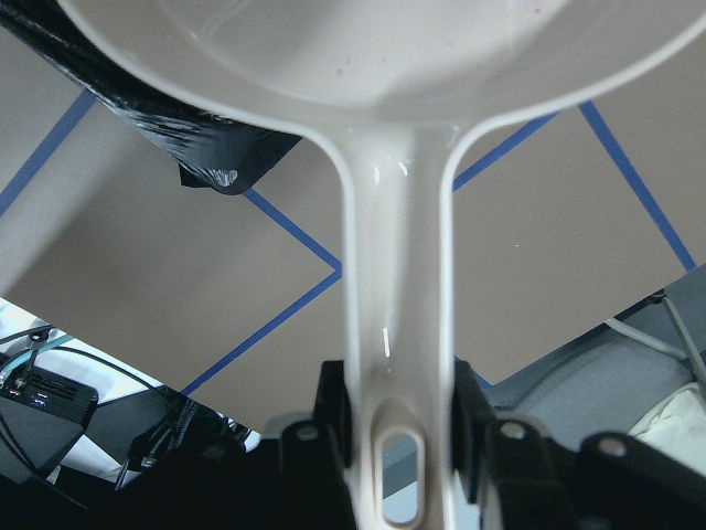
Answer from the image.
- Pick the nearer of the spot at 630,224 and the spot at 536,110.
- The spot at 536,110
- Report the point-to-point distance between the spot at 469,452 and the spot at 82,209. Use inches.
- 15.2 inches
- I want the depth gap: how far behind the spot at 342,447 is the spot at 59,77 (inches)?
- 8.6 inches
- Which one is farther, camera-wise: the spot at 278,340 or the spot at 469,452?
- The spot at 278,340
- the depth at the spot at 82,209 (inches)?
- 16.1 inches
